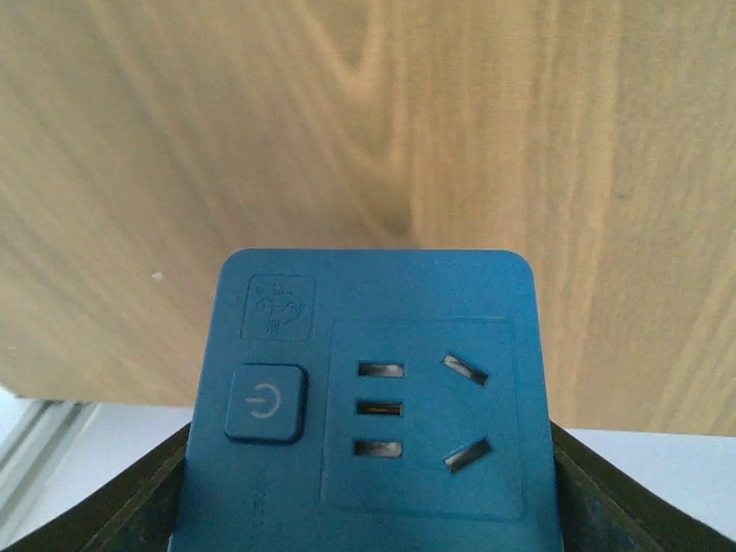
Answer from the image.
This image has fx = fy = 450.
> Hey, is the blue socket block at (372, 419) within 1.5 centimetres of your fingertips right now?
No.
